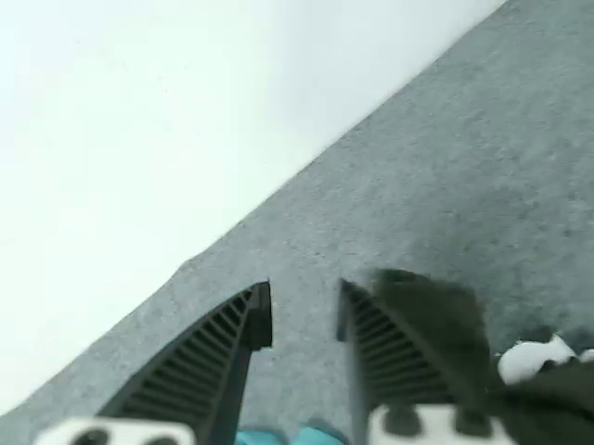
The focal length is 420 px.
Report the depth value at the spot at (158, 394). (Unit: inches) Close to 3.3 inches.
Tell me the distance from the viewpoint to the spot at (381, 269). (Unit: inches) 15.5 inches.
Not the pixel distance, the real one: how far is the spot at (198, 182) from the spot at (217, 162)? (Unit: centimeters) The distance is about 3.1 centimeters.
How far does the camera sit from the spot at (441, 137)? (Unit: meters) I'd say 0.430 meters.
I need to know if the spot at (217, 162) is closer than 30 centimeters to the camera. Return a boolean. False
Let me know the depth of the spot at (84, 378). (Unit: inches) Around 19.8 inches.
